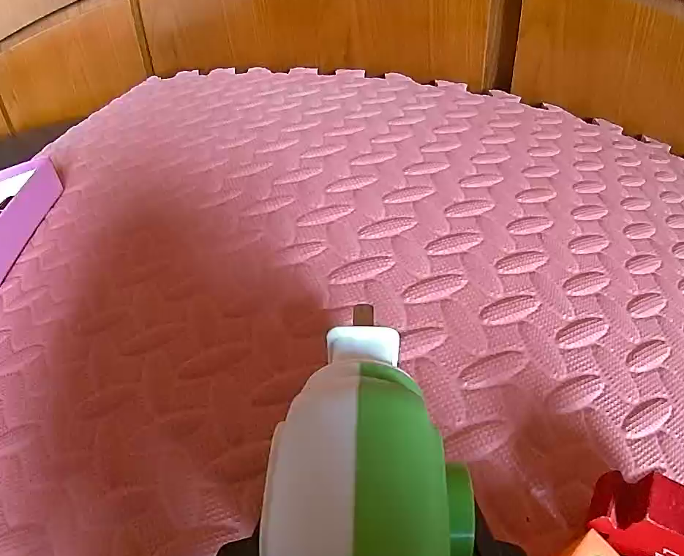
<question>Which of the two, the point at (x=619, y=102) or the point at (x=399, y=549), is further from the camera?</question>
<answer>The point at (x=619, y=102).</answer>
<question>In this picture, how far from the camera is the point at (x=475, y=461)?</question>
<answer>Around 127 mm.</answer>
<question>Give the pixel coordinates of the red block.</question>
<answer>(x=666, y=521)</answer>
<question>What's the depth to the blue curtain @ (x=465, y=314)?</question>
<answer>Not visible.</answer>
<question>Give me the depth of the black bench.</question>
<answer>Black bench not visible.</answer>
